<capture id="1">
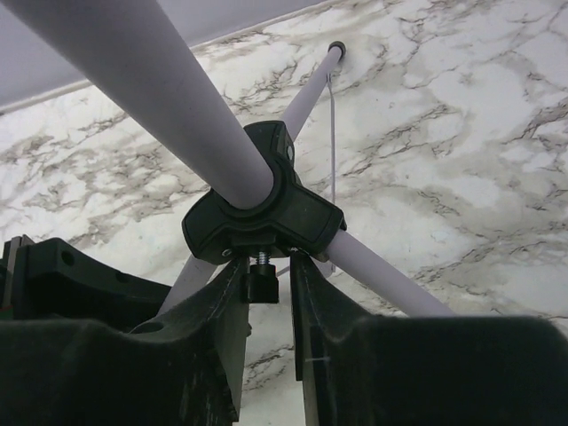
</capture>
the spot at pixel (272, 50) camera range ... 0.434 m
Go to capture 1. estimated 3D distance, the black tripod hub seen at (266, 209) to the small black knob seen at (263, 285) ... 0.032 m
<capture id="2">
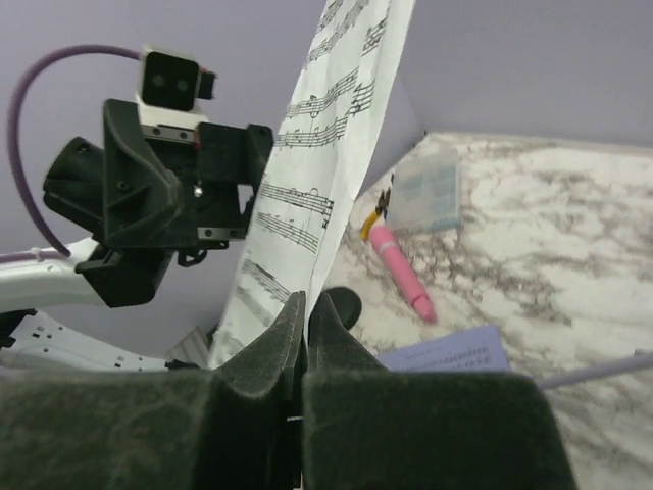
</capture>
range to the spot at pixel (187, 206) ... 0.292 m
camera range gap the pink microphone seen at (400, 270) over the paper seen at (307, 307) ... 0.540 m
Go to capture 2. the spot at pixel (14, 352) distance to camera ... 0.474 m
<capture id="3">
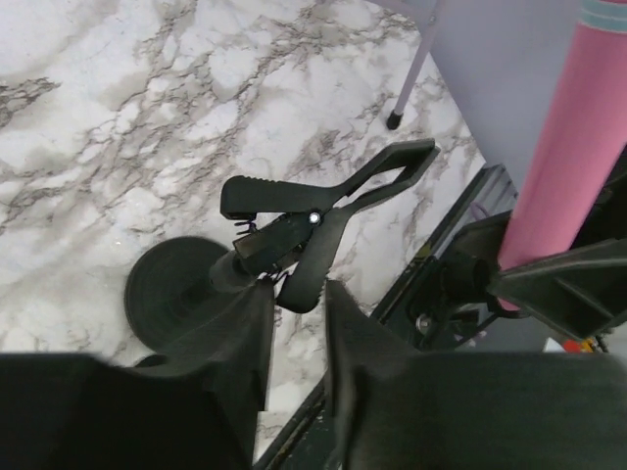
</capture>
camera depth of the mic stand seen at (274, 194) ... 0.168 m
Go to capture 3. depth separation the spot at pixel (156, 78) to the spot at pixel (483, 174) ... 0.350 m
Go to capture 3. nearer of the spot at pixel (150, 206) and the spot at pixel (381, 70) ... The spot at pixel (150, 206)
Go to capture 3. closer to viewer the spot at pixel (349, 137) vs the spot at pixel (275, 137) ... The spot at pixel (275, 137)
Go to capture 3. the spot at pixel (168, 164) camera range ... 0.362 m
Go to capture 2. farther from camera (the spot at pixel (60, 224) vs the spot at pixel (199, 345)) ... The spot at pixel (199, 345)
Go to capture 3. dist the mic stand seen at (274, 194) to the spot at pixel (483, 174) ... 0.650 m
